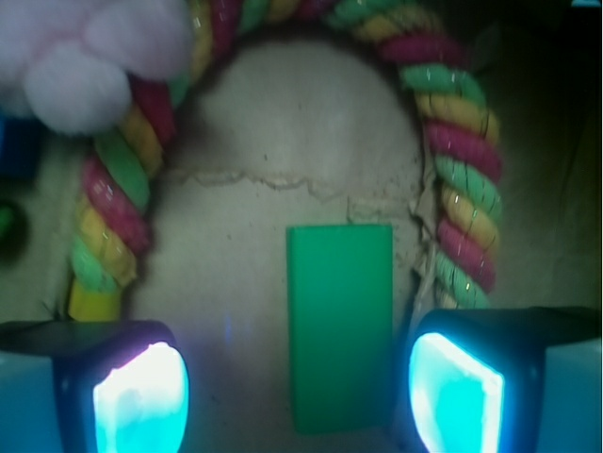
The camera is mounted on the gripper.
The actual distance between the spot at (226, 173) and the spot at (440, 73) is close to 7 cm.
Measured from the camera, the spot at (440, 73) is 8 cm away.
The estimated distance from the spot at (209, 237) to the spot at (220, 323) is 3 cm.
